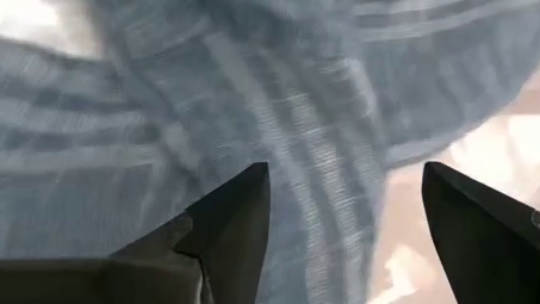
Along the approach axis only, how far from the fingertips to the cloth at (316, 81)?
1.9 inches
